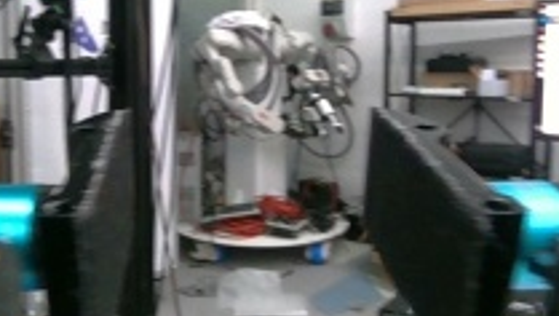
estimated 3D distance, the surface at (54, 127) to the surface at (73, 1): 0.8 m
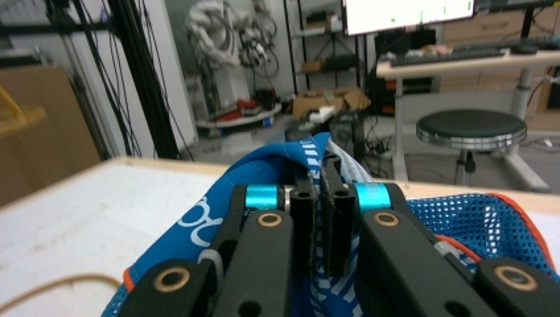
estimated 3D distance, the surface at (44, 284) to the surface at (209, 90): 3.0 m
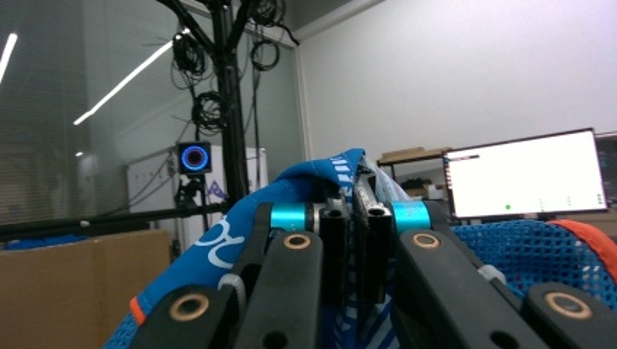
estimated 3D distance, the surface at (293, 96) to the surface at (137, 256): 2.7 m
